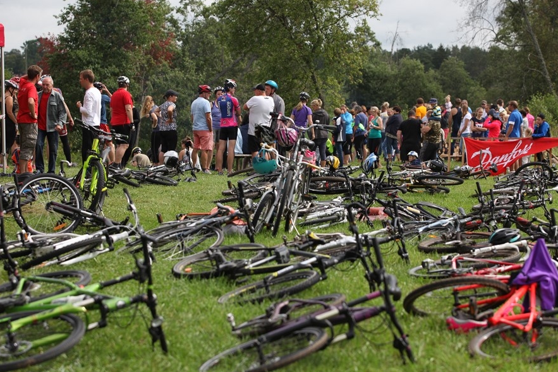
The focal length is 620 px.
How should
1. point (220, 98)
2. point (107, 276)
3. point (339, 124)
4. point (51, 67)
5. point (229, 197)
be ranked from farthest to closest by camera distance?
point (51, 67), point (339, 124), point (220, 98), point (229, 197), point (107, 276)

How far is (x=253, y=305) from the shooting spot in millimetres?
4853

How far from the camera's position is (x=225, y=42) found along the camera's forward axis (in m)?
36.0

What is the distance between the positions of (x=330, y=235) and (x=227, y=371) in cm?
276

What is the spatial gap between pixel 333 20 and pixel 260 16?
4.18 m

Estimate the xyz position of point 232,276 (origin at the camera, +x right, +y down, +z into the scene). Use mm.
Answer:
(-392, 768, 5294)

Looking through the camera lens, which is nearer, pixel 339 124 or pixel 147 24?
pixel 339 124

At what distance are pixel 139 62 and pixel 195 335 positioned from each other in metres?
39.9

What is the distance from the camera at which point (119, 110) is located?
1216cm

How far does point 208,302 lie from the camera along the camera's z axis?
4.95 m

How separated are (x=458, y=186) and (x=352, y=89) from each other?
68190 millimetres

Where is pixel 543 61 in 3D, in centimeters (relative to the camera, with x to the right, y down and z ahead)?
(1745, -823, 4129)

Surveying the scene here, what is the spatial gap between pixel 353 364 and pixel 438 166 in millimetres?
8855

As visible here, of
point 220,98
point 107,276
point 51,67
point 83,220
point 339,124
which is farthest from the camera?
point 51,67

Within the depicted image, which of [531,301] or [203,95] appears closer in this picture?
[531,301]

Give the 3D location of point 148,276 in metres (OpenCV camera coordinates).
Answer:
(-0.88, 0.61, 4.19)

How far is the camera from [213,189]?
1104 cm

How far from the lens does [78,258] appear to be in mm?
5677

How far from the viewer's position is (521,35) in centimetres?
4322

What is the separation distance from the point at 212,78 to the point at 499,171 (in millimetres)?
44216

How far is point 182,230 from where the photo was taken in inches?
259

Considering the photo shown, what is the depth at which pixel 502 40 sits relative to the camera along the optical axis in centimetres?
4133

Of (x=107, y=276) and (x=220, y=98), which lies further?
(x=220, y=98)
